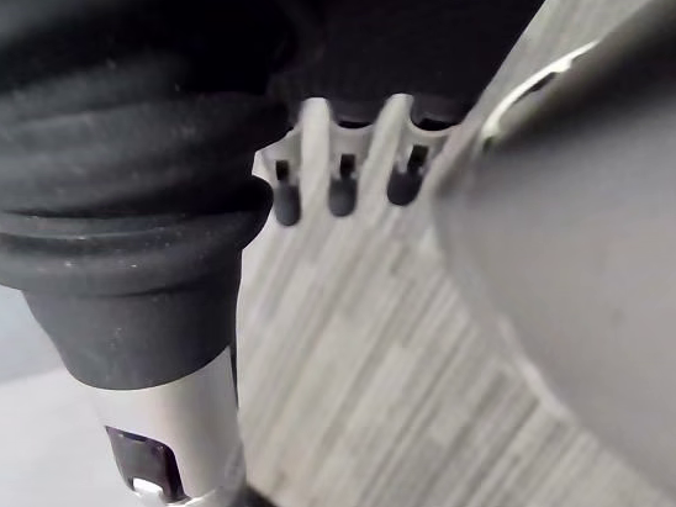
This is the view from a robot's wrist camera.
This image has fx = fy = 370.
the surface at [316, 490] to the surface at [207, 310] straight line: 67.3 cm
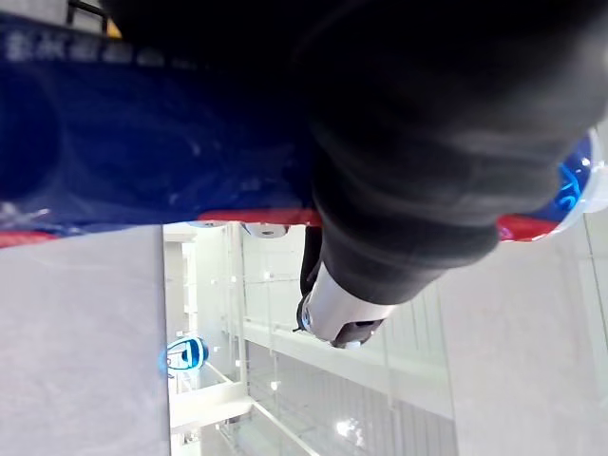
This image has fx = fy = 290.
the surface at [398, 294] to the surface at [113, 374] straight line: 40.3 cm
